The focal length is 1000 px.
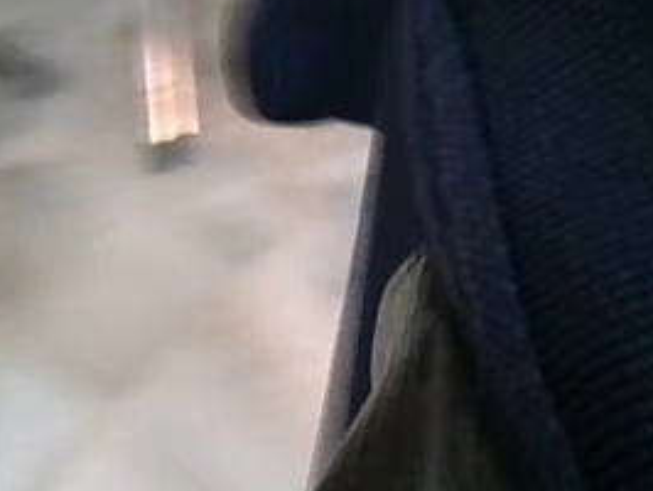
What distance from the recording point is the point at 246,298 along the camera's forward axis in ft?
3.051

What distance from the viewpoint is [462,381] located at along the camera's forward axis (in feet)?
0.197

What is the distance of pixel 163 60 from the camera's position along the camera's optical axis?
1015 mm

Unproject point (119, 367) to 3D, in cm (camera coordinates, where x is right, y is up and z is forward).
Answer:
(-17.4, -10.4, 90.0)

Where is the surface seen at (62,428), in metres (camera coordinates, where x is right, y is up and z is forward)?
(-0.213, -0.151, 0.874)

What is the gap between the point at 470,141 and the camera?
6.4 cm

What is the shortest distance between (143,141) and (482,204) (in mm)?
1030

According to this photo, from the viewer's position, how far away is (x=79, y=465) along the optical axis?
85.7 cm

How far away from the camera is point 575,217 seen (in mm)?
59

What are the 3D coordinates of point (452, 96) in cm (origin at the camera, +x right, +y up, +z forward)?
(0.9, 1.0, 6.6)

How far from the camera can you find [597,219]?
0.191 ft

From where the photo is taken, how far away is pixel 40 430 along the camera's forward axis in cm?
87.5

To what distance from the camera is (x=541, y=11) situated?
6.3 centimetres
